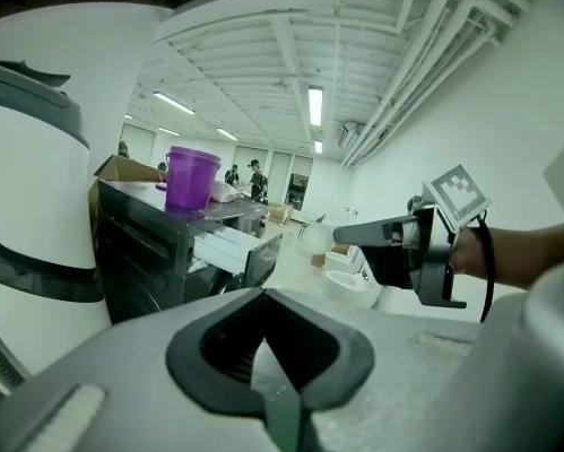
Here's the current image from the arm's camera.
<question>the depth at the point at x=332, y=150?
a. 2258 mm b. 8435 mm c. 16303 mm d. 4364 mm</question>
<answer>d</answer>
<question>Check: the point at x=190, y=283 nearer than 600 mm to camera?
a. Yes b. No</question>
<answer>a</answer>
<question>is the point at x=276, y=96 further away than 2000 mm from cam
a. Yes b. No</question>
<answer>a</answer>
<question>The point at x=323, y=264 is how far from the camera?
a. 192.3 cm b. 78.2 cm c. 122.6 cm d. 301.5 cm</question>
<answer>d</answer>
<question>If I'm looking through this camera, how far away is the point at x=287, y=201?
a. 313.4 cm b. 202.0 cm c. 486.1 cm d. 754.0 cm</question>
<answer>c</answer>
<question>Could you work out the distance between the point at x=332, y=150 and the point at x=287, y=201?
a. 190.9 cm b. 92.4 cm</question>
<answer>a</answer>
